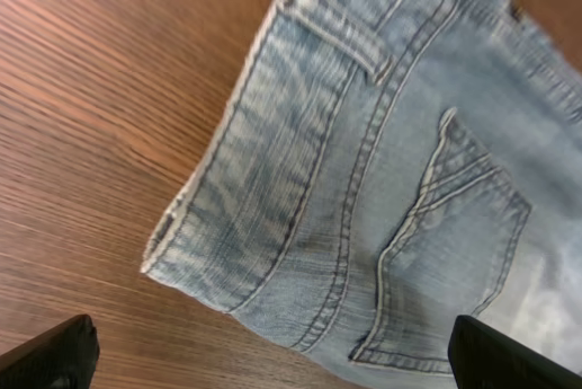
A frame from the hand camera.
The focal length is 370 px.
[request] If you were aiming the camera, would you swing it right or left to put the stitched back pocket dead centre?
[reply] right
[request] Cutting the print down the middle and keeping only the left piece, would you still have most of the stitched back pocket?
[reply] no
